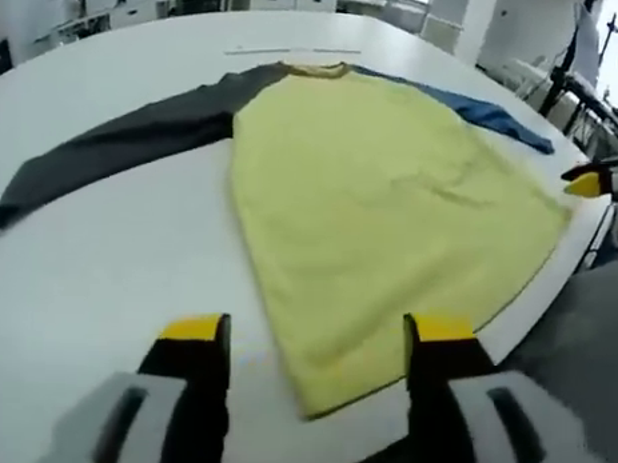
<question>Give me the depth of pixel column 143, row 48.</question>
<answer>It's 473 mm away.</answer>
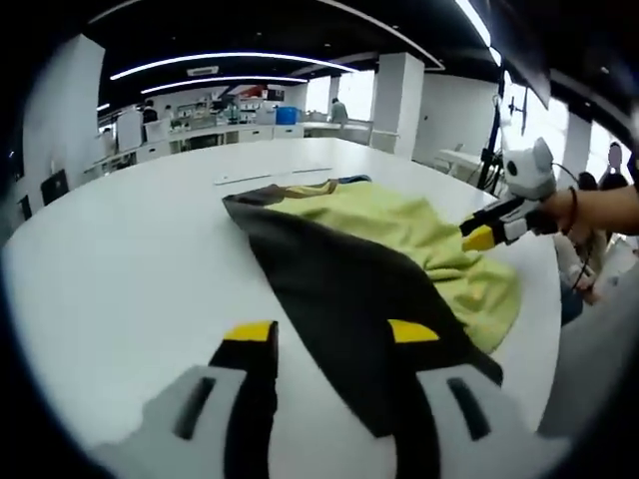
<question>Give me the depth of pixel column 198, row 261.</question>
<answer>It's 185 mm away.</answer>
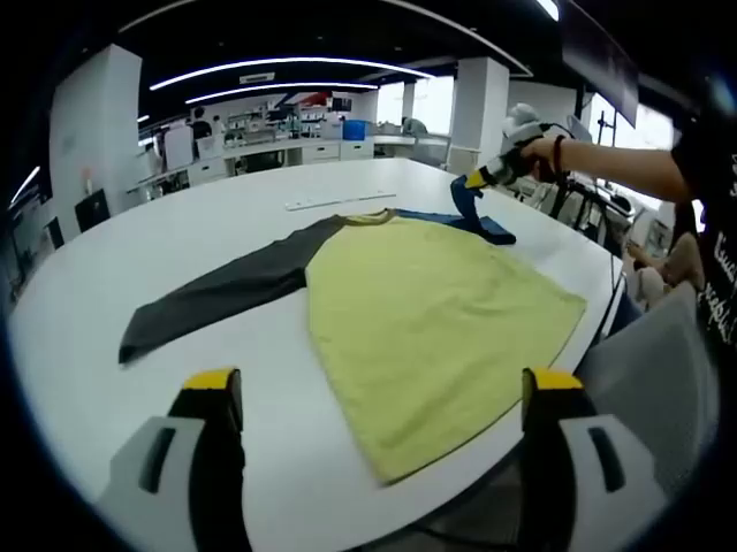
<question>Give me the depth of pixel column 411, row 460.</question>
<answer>It's 136 mm away.</answer>
